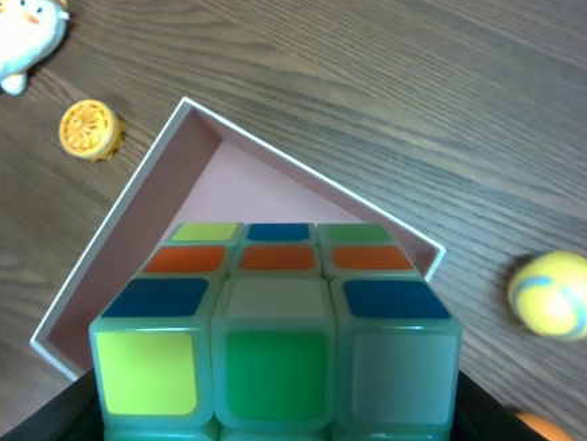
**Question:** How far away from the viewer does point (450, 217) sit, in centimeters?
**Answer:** Approx. 34.2 cm

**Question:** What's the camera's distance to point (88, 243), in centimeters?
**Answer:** Approx. 37.9 cm

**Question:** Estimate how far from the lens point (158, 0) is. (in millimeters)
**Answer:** Approx. 400 mm

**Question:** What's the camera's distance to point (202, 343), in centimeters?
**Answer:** Approx. 6.4 cm

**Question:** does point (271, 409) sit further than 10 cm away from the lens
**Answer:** No

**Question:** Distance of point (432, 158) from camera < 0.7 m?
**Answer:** Yes

